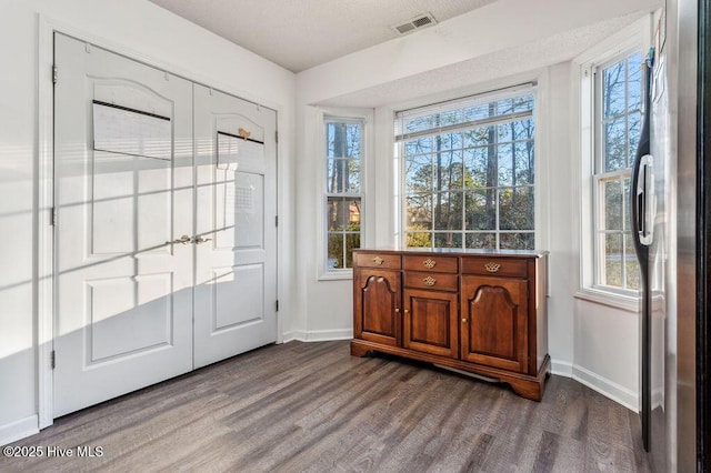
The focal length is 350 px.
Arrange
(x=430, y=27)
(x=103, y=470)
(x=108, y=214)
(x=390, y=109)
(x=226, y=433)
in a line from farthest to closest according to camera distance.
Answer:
1. (x=390, y=109)
2. (x=430, y=27)
3. (x=108, y=214)
4. (x=226, y=433)
5. (x=103, y=470)

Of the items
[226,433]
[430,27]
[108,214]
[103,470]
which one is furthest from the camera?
[430,27]

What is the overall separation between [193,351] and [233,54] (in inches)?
94.8

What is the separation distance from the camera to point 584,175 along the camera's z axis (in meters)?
2.42

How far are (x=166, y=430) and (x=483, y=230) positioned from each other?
2.63 meters

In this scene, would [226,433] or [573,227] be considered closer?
[226,433]

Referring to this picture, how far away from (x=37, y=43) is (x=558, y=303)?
3621 mm

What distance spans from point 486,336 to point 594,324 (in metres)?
0.75

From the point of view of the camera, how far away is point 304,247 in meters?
3.44

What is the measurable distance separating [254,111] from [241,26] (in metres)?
0.66

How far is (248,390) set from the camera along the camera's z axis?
2318mm

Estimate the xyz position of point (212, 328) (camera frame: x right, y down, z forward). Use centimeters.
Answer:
(-114, 73, 277)

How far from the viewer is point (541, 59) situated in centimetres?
245

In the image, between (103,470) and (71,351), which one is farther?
(71,351)

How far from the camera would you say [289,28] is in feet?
8.81

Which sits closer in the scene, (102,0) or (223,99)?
(102,0)

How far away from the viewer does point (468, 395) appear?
2.23 metres

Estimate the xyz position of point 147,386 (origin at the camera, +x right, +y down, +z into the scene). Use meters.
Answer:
(-1.41, 1.02, 2.36)

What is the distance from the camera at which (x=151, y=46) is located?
92.8 inches

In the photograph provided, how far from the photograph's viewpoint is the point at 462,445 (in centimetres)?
170

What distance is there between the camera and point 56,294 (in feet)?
6.41

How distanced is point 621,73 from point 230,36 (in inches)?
112

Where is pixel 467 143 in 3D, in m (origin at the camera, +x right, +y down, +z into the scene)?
(0.99, -0.82, 3.07)
